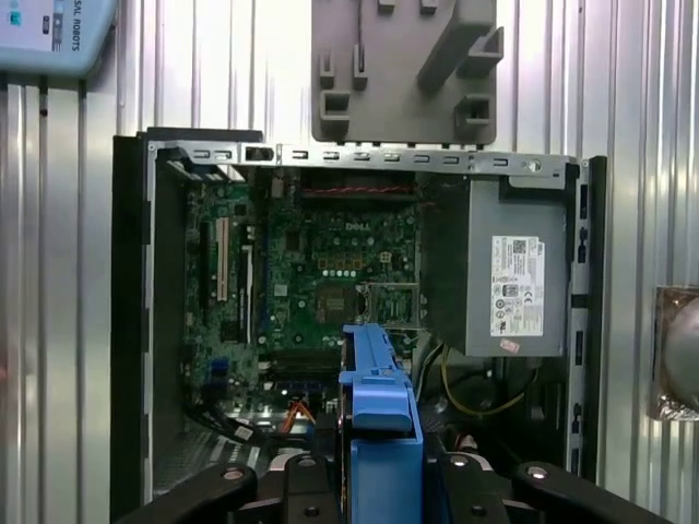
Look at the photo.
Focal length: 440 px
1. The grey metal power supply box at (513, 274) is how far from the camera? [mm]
Around 336 millimeters.
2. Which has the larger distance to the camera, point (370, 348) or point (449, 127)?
Point (449, 127).
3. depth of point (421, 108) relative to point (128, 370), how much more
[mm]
Around 182 millimeters.
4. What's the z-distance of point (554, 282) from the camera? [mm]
Around 337 millimeters.
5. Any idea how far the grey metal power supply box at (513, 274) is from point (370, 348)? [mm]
Around 174 millimeters.
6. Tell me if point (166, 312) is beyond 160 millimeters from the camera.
Yes.
